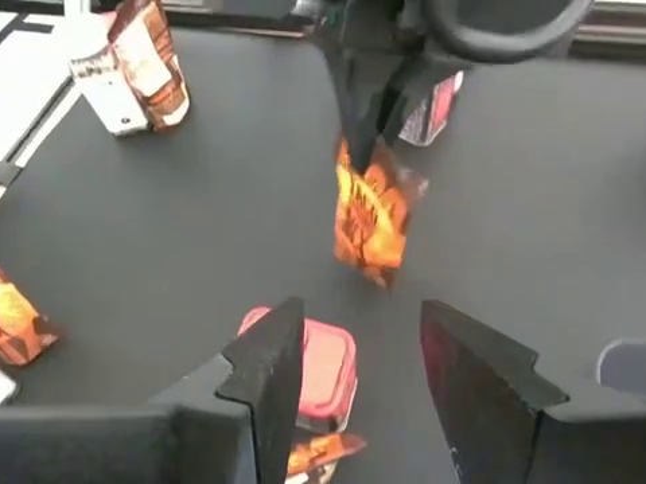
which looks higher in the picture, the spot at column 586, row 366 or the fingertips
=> the fingertips
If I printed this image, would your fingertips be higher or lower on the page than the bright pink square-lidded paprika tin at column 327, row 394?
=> higher
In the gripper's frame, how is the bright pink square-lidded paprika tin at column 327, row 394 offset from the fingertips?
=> left: 0.7 centimeters / down: 9.6 centimeters / forward: 8.8 centimeters
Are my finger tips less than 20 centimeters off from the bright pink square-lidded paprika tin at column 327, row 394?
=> yes
